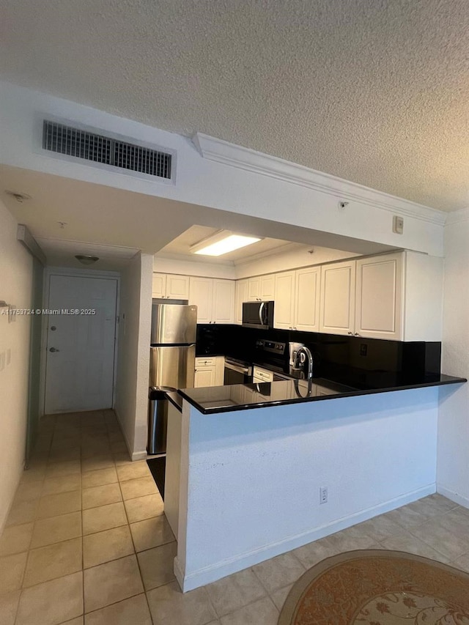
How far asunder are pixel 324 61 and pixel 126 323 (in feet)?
11.4

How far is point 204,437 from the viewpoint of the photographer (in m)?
1.73

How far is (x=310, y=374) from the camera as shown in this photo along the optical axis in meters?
2.34

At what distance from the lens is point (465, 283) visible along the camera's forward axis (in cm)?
260

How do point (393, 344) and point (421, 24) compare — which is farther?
point (393, 344)

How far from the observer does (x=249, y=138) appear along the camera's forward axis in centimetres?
163

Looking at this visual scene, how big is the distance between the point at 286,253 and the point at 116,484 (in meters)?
3.03

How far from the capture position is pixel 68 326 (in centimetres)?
451

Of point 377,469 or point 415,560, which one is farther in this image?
point 377,469

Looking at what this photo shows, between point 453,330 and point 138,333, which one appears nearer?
point 453,330

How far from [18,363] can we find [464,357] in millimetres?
3642

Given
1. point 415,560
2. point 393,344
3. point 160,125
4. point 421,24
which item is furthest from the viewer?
point 393,344

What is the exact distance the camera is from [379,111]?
142 cm

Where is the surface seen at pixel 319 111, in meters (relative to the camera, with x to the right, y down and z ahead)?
(0.39, -0.92, 1.42)

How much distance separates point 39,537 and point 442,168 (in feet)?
11.6

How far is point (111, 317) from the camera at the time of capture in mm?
4746

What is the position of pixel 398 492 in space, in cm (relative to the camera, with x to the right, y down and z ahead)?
(134, 146, 252)

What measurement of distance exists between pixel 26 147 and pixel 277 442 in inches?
79.0

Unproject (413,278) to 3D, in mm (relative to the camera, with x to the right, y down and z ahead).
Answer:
(1503, -289, 2590)

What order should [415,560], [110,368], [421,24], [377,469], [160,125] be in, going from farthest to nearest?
[110,368]
[377,469]
[415,560]
[160,125]
[421,24]

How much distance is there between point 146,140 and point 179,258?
2912mm

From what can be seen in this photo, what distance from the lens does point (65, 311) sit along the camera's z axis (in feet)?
14.6

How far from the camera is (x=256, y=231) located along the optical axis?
7.06 ft
